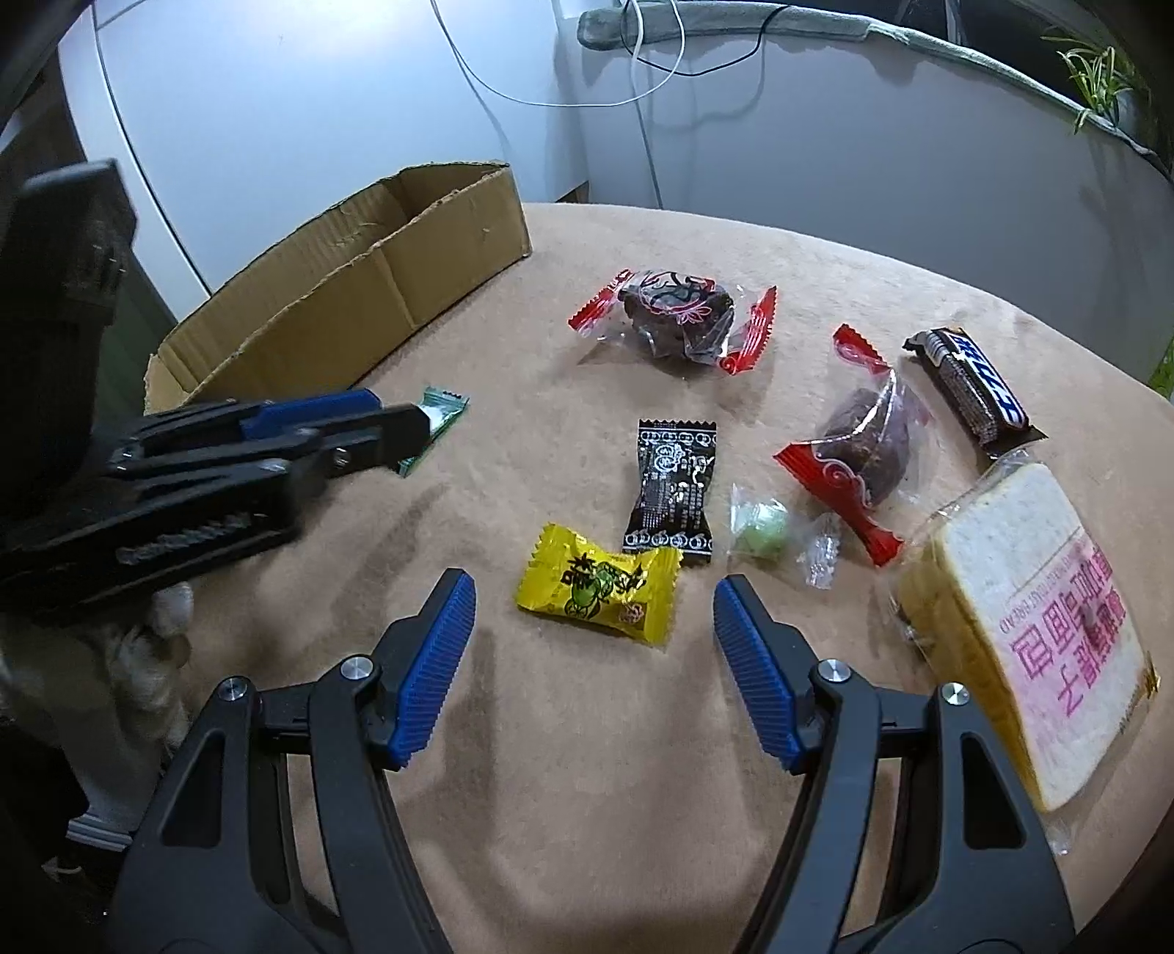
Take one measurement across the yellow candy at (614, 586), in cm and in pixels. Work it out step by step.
True size ≈ 4.5 cm
Opposite edges: (526, 569), (673, 598)
Size in pixels = √((673 − 526)² + (598 − 569)²) = 150 px
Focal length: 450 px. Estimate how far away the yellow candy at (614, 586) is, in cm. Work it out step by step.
Distance from the camera = focal length × true size / size in pixels = 450 × 4.5 / 150 = 13.5 cm
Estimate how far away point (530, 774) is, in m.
0.104
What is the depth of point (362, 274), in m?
0.189
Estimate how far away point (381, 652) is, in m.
0.079
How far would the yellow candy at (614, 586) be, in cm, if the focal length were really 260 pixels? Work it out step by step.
Distance from the camera = focal length × true size / size in pixels = 260 × 4.5 / 150 = 7.8 cm
